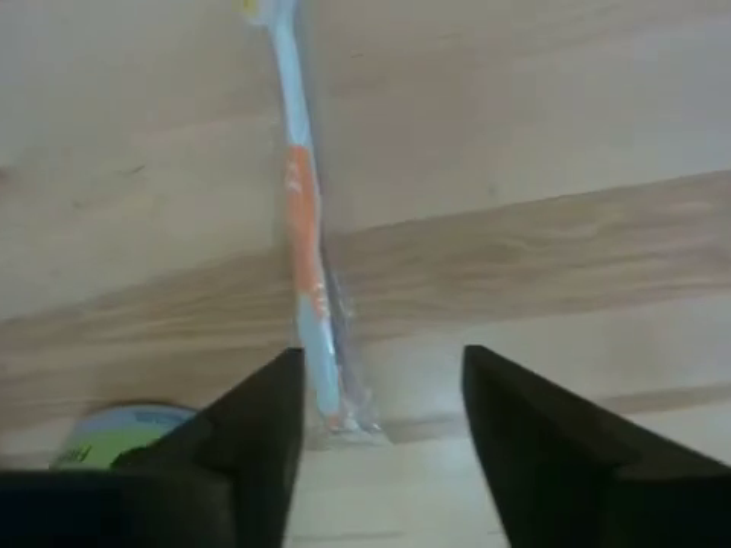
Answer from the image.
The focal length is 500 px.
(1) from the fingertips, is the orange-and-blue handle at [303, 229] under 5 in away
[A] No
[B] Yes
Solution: B
